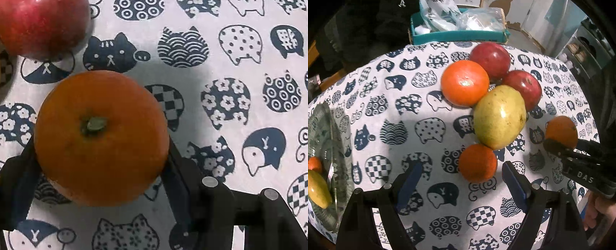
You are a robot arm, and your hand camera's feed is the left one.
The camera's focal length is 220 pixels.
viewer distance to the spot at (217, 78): 16 cm.
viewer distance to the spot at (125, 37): 16 cm.
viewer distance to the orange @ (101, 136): 8 cm.
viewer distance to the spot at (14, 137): 14 cm.
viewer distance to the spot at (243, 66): 16 cm.
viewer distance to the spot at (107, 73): 9 cm.
